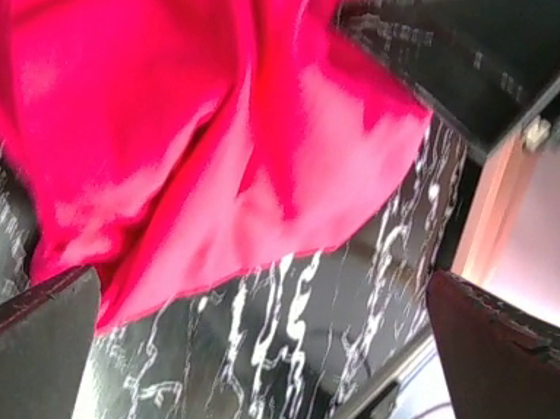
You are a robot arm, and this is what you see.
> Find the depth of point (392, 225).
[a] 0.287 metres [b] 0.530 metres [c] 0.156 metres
b
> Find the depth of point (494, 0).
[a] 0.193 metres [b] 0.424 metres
a
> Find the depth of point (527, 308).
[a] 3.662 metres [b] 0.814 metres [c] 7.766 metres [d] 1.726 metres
b
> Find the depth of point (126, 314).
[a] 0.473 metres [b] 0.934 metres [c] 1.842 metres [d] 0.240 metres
d
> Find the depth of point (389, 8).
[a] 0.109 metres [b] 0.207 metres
b
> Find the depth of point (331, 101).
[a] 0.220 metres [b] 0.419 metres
a
